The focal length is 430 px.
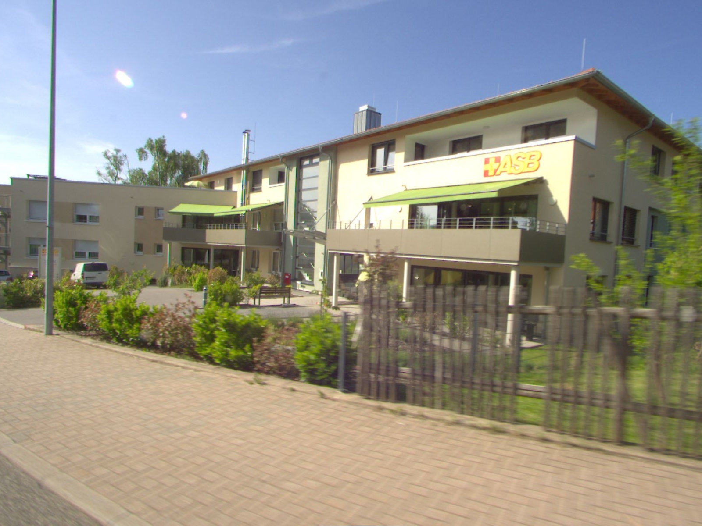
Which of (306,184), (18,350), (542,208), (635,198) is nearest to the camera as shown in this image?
(18,350)

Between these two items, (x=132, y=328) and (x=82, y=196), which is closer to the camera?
(x=132, y=328)

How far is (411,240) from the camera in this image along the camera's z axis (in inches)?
654

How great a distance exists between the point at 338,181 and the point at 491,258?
535 inches

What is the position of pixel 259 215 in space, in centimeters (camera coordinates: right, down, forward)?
(-713, -357, 3407)

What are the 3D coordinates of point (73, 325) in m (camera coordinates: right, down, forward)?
(-6.74, 1.46, 10.61)

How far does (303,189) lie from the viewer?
1110 inches

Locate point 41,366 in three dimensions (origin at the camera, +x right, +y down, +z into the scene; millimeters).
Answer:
(-4824, 1559, 6821)

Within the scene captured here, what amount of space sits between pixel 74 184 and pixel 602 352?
39.0 m

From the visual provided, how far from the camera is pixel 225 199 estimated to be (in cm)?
3647

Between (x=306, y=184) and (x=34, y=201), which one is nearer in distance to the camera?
(x=306, y=184)

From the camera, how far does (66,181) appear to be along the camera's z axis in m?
36.0

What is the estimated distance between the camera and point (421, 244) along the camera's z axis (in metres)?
16.2

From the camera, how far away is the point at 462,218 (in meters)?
29.5

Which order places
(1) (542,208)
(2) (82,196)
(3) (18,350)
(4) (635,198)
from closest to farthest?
(3) (18,350)
(1) (542,208)
(4) (635,198)
(2) (82,196)

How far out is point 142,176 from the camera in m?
52.8

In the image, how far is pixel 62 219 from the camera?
36035mm

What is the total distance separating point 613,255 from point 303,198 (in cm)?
1936

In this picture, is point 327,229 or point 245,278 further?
point 245,278

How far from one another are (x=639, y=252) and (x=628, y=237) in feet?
2.73

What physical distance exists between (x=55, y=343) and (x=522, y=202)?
56.4ft

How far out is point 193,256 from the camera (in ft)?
130

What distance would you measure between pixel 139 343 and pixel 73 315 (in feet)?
11.0
